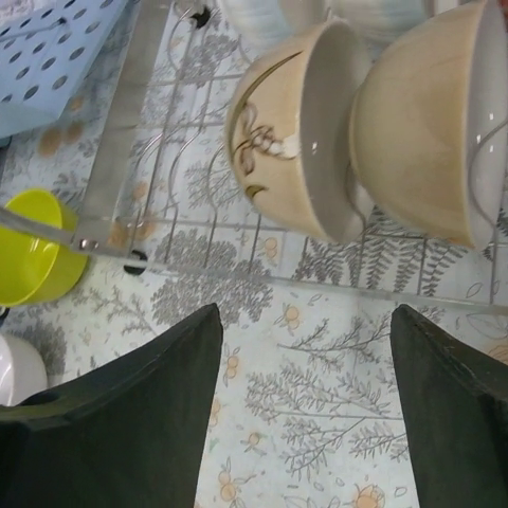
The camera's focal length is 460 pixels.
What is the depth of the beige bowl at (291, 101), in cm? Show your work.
True size ≈ 9.2 cm
Opposite edges: (296, 36), (300, 230)
Size in pixels = √((300 − 296)² + (230 − 36)²) = 194 px
Distance = focal length × true size / size in pixels = 460 × 9.2 / 194 = 21.8 cm
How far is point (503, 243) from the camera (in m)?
0.288
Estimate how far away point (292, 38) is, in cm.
22.0
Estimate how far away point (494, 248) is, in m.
0.290
